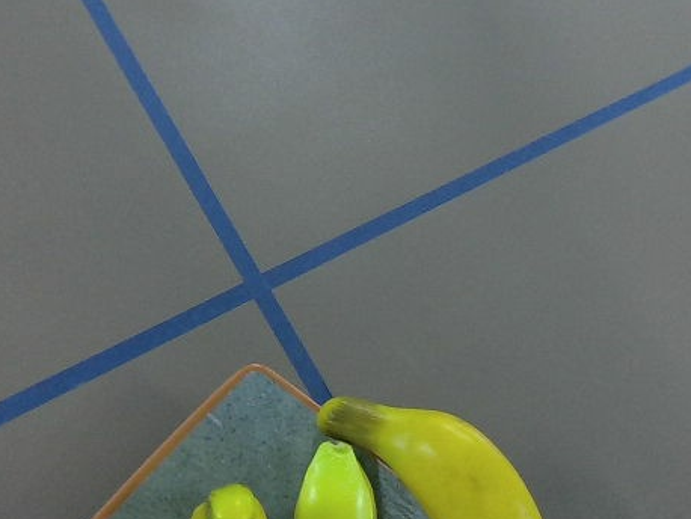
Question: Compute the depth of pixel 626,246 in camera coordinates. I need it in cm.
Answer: 42.3 centimeters

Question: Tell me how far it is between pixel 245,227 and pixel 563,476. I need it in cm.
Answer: 21.5 centimeters

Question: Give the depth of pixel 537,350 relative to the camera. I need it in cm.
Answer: 38.6 centimeters

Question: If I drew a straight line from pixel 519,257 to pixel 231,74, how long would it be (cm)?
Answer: 19.6 centimeters

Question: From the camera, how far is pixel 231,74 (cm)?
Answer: 40.7 centimeters

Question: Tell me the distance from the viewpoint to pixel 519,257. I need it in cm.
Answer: 40.5 centimeters

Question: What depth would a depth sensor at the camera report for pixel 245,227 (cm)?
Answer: 37.6 centimeters

